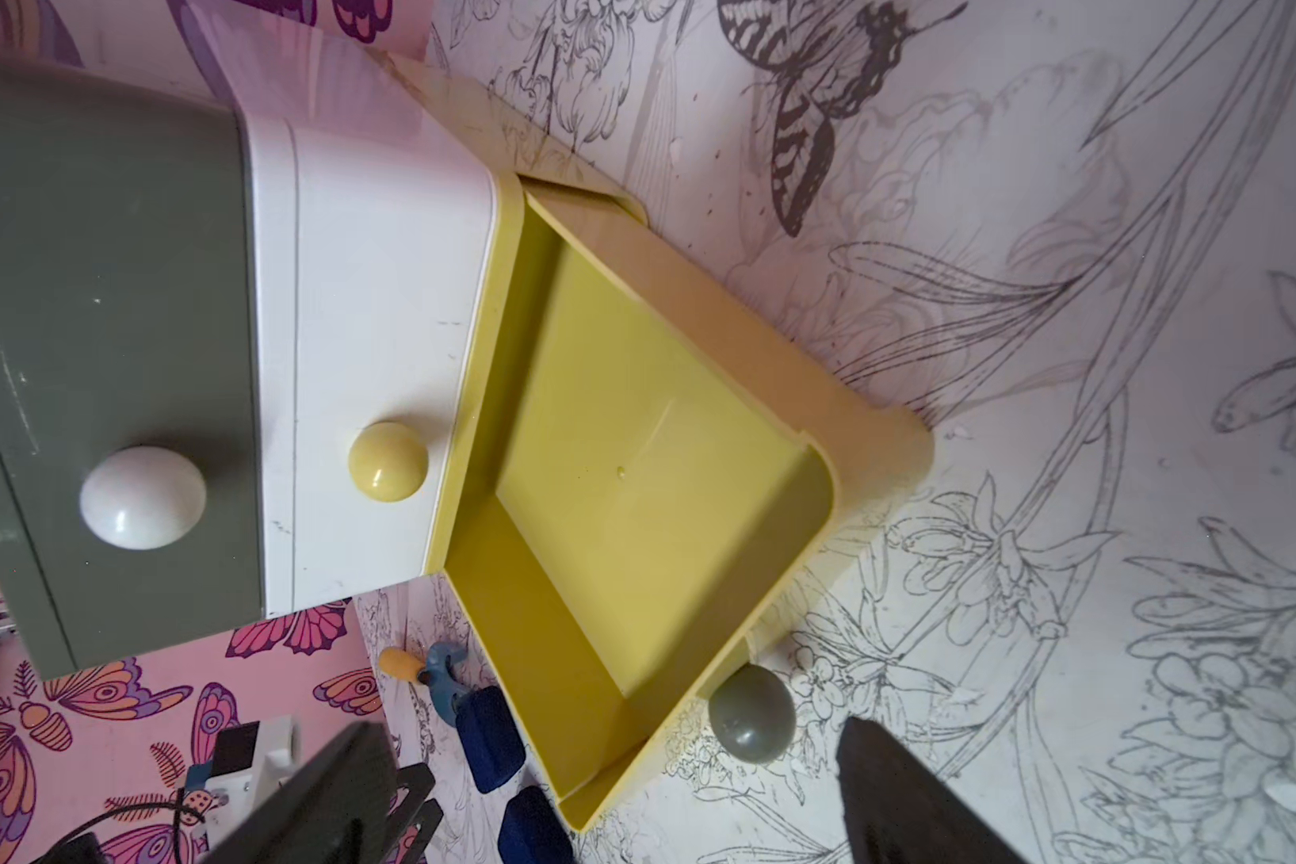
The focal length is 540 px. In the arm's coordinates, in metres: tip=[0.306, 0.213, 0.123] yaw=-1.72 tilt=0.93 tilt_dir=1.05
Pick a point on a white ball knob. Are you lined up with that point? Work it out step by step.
White ball knob: at (146, 487)
Going straight down, the gripper lands at: (907, 586)
Error right in the picture ≈ -0.130 m
Error up in the picture ≈ 0.030 m
Picture right, in the arm's axes = (cos(yaw), sin(yaw)) = (cos(-1.72), sin(-1.72)) = (-0.149, -0.989)
Picture up, in the arm's axes = (-sin(yaw), cos(yaw)) = (0.989, -0.149)
Move = error right * picture right + error up * picture up = -0.130 * (-0.149, -0.989) + 0.030 * (0.989, -0.149) = (0.049, 0.124) m
New position = tip + move = (0.306, 0.213) + (0.049, 0.124) = (0.355, 0.337) m
Length of the move = sqrt(0.049^2 + 0.124^2) = 0.133 m
Lined up (within 0.02 m)? 0.133 >= 0.02, so no
